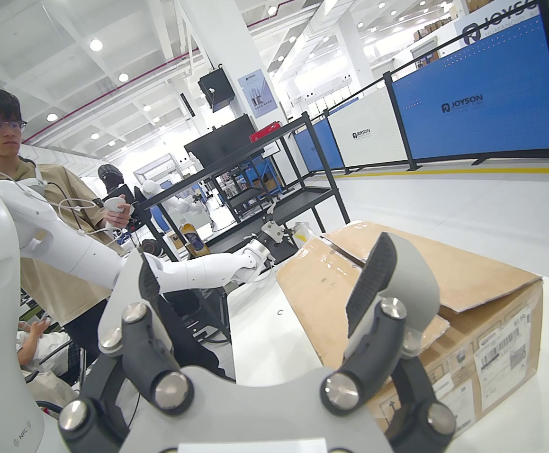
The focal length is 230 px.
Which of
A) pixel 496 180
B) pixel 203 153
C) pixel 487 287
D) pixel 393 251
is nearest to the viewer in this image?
pixel 393 251

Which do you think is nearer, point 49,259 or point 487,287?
point 487,287

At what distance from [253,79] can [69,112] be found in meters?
4.225

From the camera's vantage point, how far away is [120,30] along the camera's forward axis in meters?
3.795

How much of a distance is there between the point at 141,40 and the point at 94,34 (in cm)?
86.2

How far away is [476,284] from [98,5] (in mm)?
5636

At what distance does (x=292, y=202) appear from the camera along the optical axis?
112.4 cm

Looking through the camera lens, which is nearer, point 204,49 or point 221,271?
point 221,271

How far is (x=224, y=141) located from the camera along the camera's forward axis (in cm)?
271.2

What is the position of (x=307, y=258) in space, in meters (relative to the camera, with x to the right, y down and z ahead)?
(0.063, 0.069, 0.466)

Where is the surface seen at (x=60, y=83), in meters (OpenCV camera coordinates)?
(-4.095, -2.737, 3.968)

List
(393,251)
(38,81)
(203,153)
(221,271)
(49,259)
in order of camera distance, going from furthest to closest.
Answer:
(38,81) > (203,153) > (221,271) > (49,259) > (393,251)

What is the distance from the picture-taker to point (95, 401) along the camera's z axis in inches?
2.54

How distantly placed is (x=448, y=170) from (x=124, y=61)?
228.18 inches

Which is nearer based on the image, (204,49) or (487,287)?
(487,287)

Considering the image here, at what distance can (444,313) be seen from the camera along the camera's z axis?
9.57 inches

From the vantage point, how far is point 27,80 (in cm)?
352.6

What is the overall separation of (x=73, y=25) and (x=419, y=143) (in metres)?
5.529

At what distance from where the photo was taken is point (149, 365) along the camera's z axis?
6.5 centimetres

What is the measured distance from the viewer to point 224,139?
8.880ft

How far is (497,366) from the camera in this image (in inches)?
8.95

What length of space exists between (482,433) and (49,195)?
1.175 m

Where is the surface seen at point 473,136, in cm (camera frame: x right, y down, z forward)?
(185.8, -83.4, 207.2)
